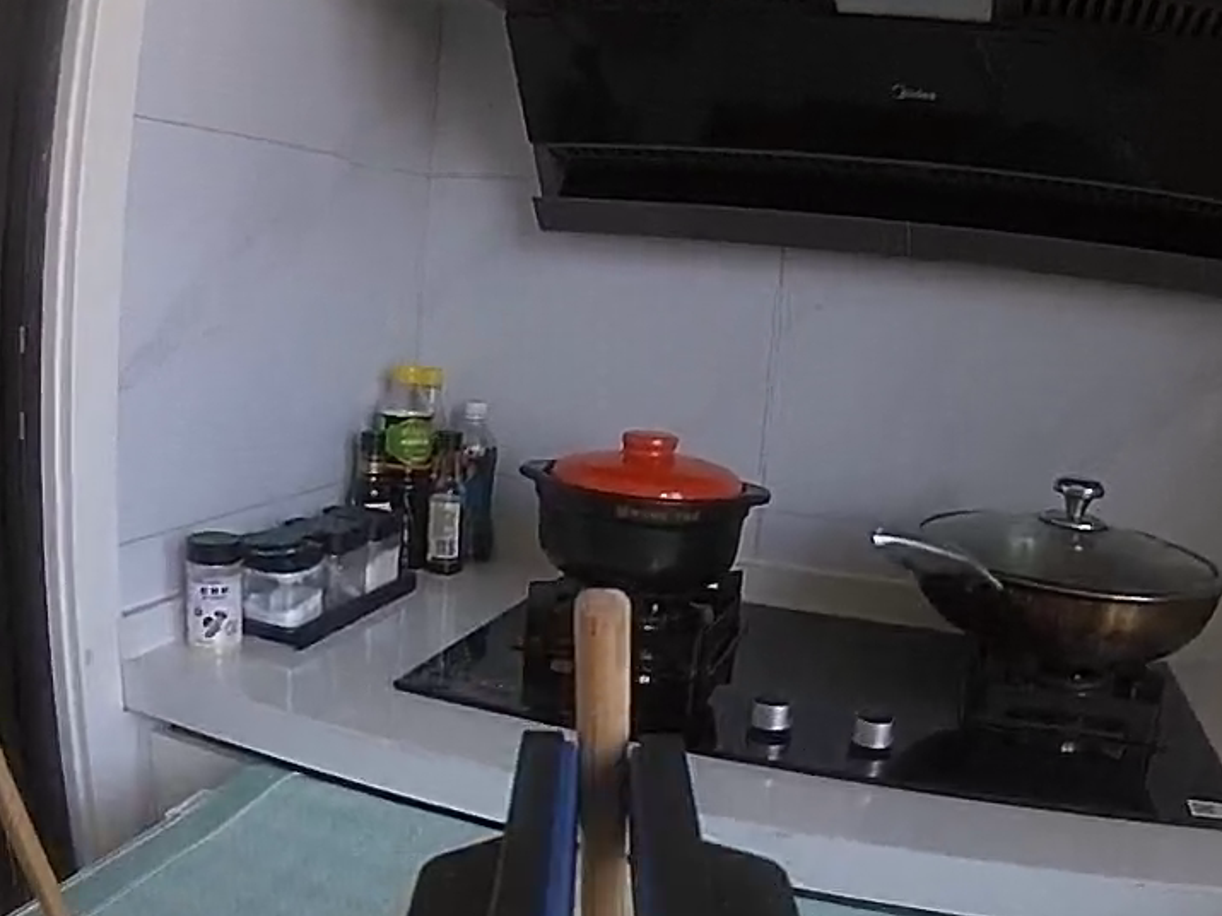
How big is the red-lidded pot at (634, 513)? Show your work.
Real size ≈ 20.6 cm
Edges: (539, 510), (751, 510)
Apparent size = 751 - 539 = 212 px
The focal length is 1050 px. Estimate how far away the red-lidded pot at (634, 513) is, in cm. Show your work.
Distance = focal length · real size / apparent size = 1050 · 20.6 / 212 = 102.0 cm
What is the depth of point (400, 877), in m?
0.710
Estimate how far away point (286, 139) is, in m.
1.053
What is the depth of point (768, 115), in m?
1.060
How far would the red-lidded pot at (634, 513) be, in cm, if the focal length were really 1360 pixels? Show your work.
Distance = focal length · real size / apparent size = 1360 · 20.6 / 212 = 132.2 cm
